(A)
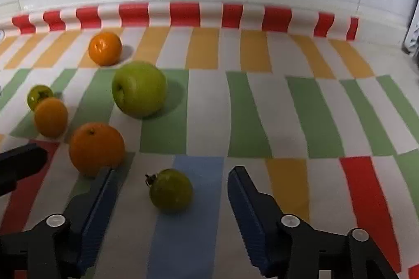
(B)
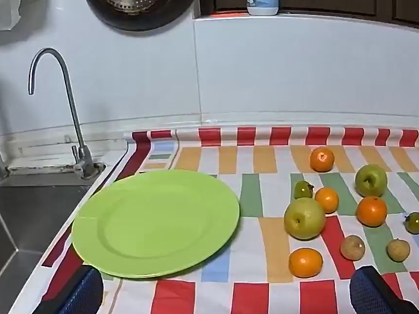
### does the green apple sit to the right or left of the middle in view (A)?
left

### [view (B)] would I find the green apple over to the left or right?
right

